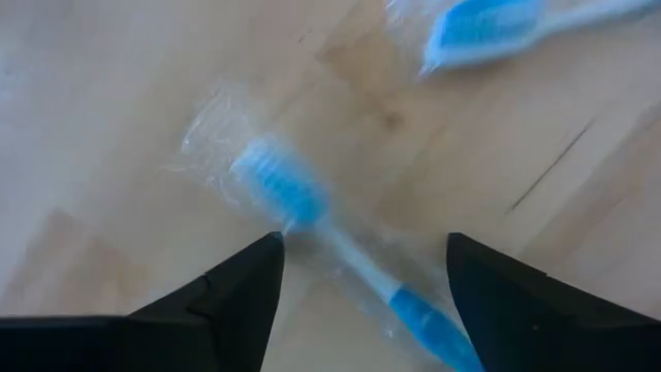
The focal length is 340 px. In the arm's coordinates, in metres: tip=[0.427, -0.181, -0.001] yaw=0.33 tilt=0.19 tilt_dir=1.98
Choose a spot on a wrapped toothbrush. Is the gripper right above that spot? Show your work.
Wrapped toothbrush: at (309, 223)
Where the gripper would land: (364, 247)
Gap right in the picture ≈ -0.016 m
Gap up in the picture ≈ 0.012 m
Picture right, in the arm's axes = (cos(yaw), sin(yaw)) = (cos(0.33), sin(0.33)) = (0.946, 0.324)
Picture up, in the arm's axes = (-sin(yaw), cos(yaw)) = (-0.324, 0.946)
Move = gap right × picture right + gap up × picture up = -0.016 × (0.946, 0.324) + 0.012 × (-0.324, 0.946) = (-0.019, 0.006) m
New position = tip + move = (0.427, -0.181) + (-0.019, 0.006) = (0.408, -0.175) m
Length of the move = √((-0.019)² + 0.006²) = 0.01992 m
Lined up (within 0.02 m)? 0.01992 < 0.02, so yes
